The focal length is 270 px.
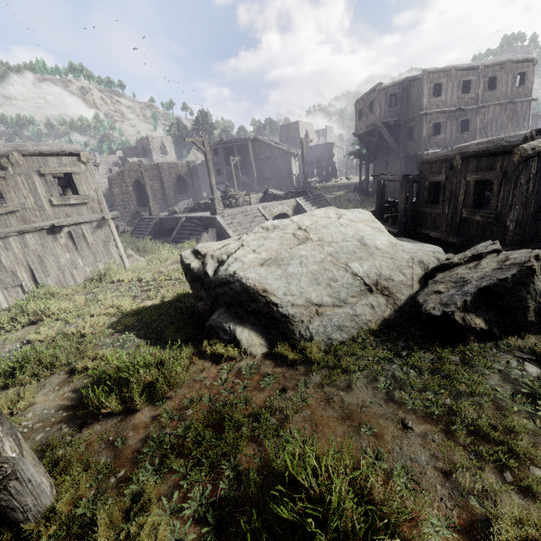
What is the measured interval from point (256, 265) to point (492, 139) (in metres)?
8.06

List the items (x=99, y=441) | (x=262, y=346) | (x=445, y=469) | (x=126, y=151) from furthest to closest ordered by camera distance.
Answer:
(x=126, y=151) > (x=262, y=346) > (x=99, y=441) > (x=445, y=469)

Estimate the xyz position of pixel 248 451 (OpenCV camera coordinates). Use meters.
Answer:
(-0.29, 2.34, 3.48)

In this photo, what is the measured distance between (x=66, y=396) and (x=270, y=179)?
3956cm

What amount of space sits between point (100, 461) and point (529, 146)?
1113cm

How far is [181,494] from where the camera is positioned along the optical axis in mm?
3055

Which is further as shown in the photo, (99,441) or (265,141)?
(265,141)

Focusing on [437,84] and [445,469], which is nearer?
[445,469]

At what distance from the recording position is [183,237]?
18.2 m

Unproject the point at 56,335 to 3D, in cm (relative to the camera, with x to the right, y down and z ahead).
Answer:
(-583, 176, 736)

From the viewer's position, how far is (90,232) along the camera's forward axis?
39.6 ft

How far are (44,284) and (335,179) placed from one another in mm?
48654

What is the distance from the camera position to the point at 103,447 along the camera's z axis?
383cm

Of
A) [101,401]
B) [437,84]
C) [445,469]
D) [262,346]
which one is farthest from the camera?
[437,84]

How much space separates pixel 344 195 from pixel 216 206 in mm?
20207

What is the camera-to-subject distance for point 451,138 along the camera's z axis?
2169 centimetres

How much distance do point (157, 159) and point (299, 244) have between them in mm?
67015

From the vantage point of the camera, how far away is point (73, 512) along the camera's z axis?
3014 mm

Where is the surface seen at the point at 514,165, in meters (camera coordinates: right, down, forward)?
(6.66, -2.87, 7.39)

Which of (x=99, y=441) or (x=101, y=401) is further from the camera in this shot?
(x=101, y=401)

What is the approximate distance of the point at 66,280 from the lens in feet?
38.1

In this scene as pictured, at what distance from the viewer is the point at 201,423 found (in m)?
3.96

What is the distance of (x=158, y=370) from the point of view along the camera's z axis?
5.34 meters
